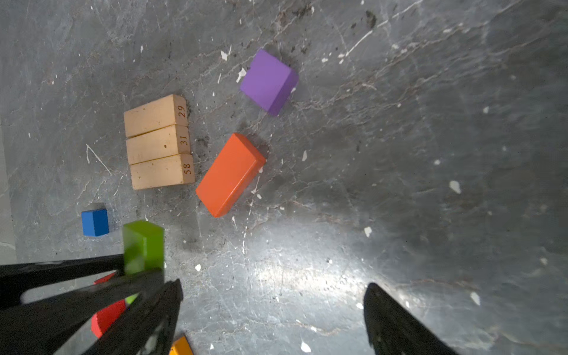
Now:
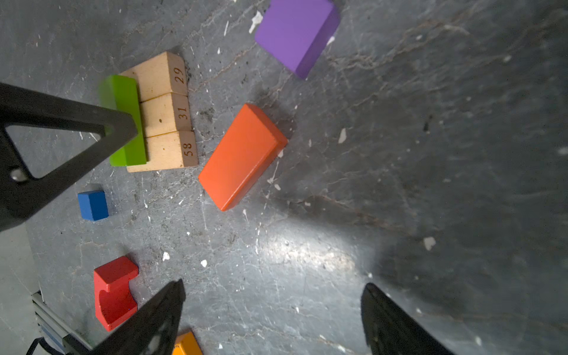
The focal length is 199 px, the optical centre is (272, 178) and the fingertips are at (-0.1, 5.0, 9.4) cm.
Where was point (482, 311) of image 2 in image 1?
[406, 280]
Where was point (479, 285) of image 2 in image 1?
[402, 259]
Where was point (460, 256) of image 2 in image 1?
[388, 239]
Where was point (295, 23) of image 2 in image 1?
[267, 79]
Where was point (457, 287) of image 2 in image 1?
[389, 263]
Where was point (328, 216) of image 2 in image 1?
[297, 217]
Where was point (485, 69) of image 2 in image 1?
[388, 111]
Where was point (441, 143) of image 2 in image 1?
[367, 159]
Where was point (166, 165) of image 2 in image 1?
[168, 182]
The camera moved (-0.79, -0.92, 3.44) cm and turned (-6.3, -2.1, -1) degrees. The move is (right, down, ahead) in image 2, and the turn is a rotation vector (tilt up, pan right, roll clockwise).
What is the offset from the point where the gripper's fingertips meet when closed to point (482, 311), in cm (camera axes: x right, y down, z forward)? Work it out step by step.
Match in image 1: (406, 280)
Lens distortion: small
Without the rotation = (406, 280) rotated by (6.3, 2.1, 1) degrees = (408, 258)
Shift in x = 408 − 482 = -74 px
Pixels from centre = 408 − 272 = 136 px
Depth = (focal length × move right − pixels from centre × move ahead) ÷ shift = (199 × (-0.79) − 136 × 3.44) ÷ (-74) = (-157.21 − 467.84) ÷ (-74) = -625.05 ÷ (-74) = 8.4 cm
Right of the camera ≈ 8.9 cm
Down from the camera ≈ 5.3 cm
From the fingertips = (right, down, depth) − fingertips = (8.9, 5.3, 8.4) − (-0.1, 5.0, 9.4) = (9.0, 0.3, -1.0) cm
Would the fingertips close on that exact spot? no
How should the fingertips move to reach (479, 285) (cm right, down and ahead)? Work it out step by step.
Match in image 1: (402, 259)
Lens distortion: small
Without the rotation = (402, 259) rotated by (6.3, 2.1, 1) degrees = (406, 238)
Shift in x = 406 − 479 = -73 px
Pixels from centre = 406 − 272 = 134 px
Depth = (focal length × move right − pixels from centre × move ahead) ÷ shift = (199 × (-0.79) − 134 × 3.44) ÷ (-73) = (-157.21 − 460.96) ÷ (-73) = -618.17 ÷ (-73) = 8.5 cm
Right of the camera ≈ 8.9 cm
Down from the camera ≈ 4.3 cm
From the fingertips = (right, down, depth) − fingertips = (8.9, 4.3, 8.5) − (-0.1, 5.0, 9.4) = (9.0, -0.7, -0.9) cm
Would the fingertips close on that exact spot? no
